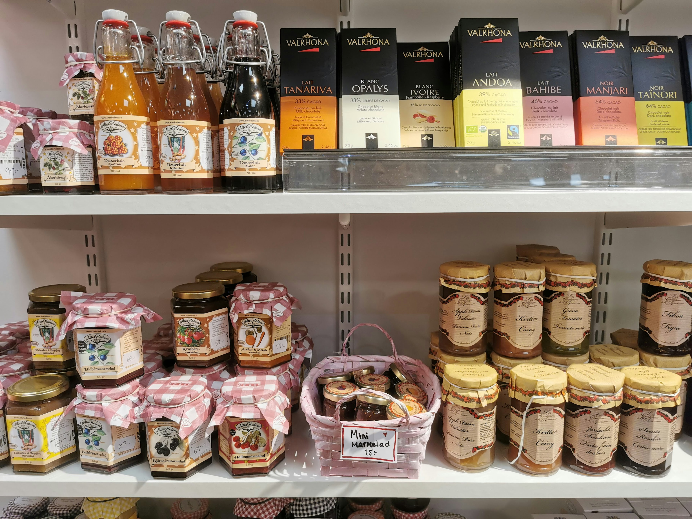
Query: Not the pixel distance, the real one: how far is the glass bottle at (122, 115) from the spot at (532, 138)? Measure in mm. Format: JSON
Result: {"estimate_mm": 536}
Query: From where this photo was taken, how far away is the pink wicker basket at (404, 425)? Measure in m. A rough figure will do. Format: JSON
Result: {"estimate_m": 0.67}
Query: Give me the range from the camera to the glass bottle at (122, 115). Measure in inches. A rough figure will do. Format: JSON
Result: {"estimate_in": 26}
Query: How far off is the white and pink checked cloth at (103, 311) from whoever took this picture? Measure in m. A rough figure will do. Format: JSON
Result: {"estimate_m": 0.69}
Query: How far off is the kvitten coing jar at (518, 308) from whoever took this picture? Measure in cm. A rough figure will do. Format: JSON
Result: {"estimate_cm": 74}
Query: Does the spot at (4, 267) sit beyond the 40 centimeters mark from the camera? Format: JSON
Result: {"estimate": true}
